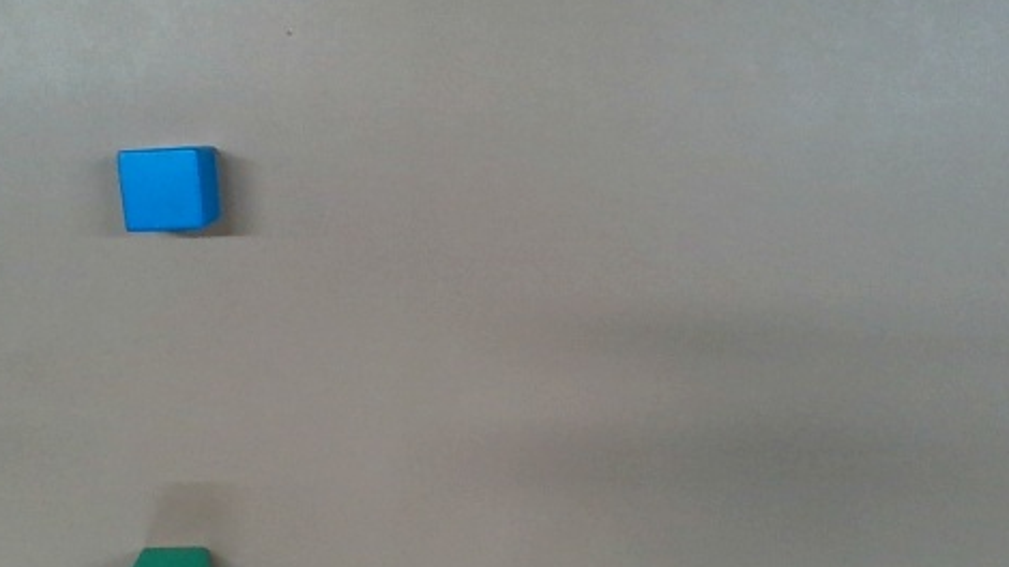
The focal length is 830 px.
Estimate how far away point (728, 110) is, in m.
0.54
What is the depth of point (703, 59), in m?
0.53
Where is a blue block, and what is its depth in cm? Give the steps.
Position in the image: (170, 185)
Endpoints: (167, 150), (171, 231)
Apparent size = sqrt((171 - 167)^2 + (231 - 150)^2) = 81 px
Real size ≈ 4.9 cm
Distance = focal length * real size / apparent size = 830 * 4.9 / 81 = 50.2 cm
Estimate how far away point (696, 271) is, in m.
0.56
